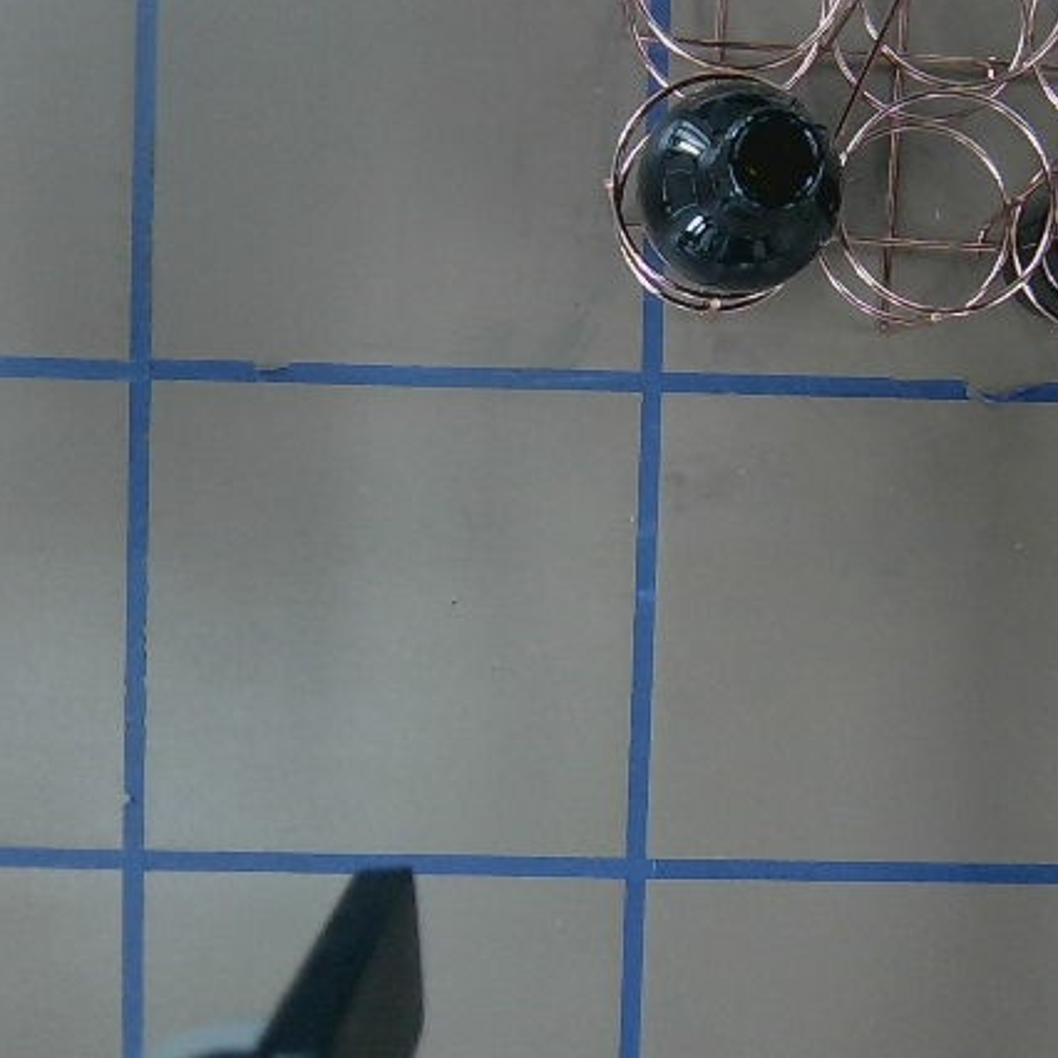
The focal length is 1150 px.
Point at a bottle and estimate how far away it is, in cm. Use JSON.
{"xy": [738, 175], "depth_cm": 30.0}
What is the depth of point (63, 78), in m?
0.539
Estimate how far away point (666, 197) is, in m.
0.391
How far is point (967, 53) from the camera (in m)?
0.550
